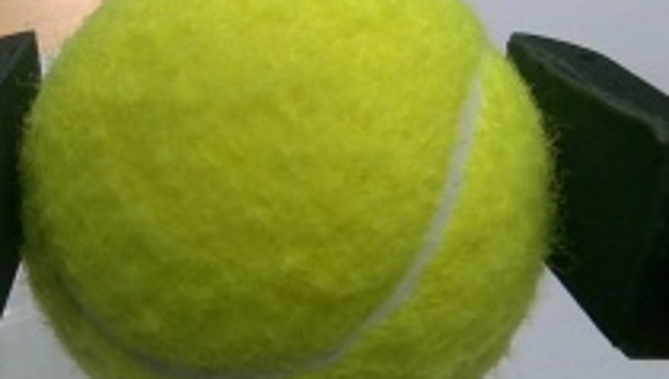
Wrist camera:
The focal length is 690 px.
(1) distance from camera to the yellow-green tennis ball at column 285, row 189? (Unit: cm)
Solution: Roughly 7.4 cm.
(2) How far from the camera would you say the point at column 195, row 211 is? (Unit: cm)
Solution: 7.5 cm.
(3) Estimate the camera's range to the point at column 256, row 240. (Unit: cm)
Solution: It's about 7.4 cm away.
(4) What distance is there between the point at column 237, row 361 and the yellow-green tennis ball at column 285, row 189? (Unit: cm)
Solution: They're about 2.0 cm apart.
